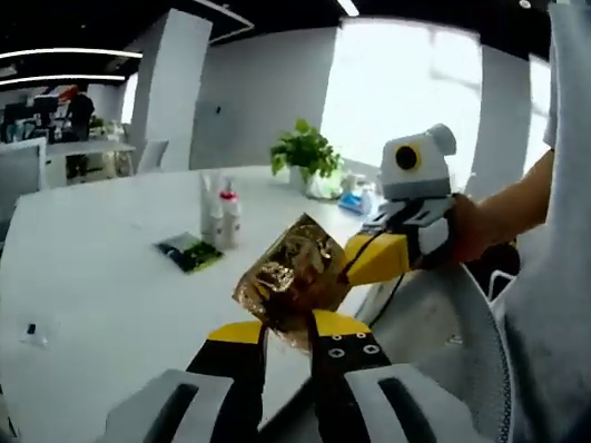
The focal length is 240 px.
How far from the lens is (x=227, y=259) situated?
1.706ft

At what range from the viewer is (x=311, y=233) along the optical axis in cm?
13.5

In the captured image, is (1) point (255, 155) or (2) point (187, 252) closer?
(2) point (187, 252)

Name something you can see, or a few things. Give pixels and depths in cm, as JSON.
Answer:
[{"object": "crinkled gold foil sachet", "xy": [291, 276], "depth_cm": 12.3}, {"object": "dark green sachet", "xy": [186, 252], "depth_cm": 49.8}, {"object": "white table", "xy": [96, 273], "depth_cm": 34.1}, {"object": "potted plant", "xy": [307, 150], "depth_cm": 118.2}]

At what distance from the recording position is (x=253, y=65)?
2840 mm

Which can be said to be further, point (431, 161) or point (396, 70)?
point (396, 70)

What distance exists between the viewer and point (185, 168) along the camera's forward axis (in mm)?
2996

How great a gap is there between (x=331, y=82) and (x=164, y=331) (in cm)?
287.7

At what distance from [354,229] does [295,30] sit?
3044 millimetres

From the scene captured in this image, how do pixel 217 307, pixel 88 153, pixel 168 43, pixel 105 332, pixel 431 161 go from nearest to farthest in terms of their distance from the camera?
pixel 431 161, pixel 105 332, pixel 217 307, pixel 88 153, pixel 168 43

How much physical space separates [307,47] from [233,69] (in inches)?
50.56

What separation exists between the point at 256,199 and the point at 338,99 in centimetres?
209.0

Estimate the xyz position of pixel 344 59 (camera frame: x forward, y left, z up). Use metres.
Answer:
(2.284, -0.599, 1.903)

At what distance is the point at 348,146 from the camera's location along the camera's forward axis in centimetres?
252.4

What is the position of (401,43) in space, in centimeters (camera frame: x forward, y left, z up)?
(190.6, -122.1, 196.6)

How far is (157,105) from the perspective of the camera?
7.325 feet

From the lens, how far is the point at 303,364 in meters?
0.296

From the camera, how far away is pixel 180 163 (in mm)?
2889
